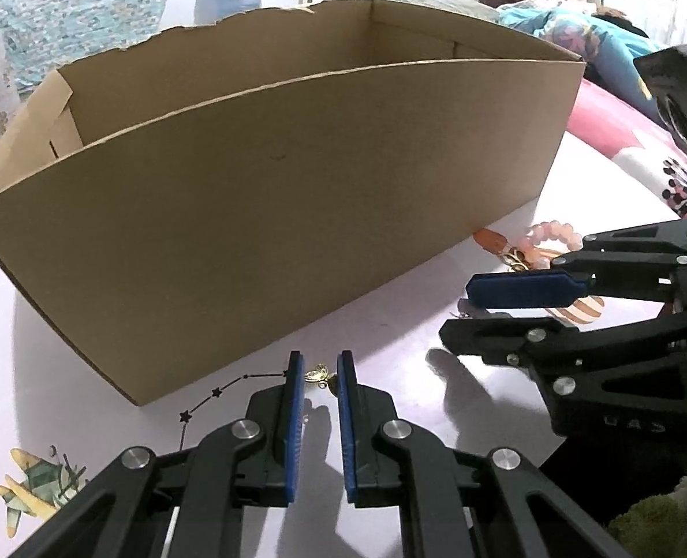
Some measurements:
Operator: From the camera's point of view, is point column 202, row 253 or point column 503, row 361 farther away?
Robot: point column 503, row 361
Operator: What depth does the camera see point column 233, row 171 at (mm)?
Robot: 85
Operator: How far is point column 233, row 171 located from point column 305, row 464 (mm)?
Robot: 106
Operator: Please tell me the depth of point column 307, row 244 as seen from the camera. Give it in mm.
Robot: 122
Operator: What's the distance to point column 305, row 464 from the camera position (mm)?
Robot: 122
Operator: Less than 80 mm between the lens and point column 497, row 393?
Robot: No
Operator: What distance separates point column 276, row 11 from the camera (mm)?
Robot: 231
